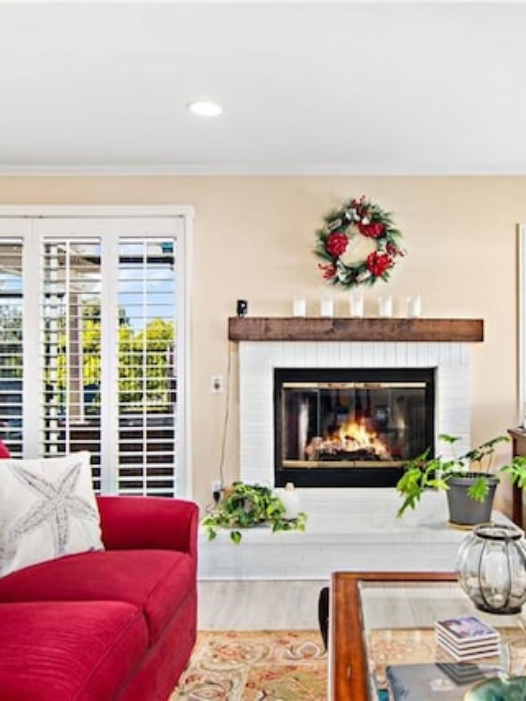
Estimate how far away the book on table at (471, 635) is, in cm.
172.2
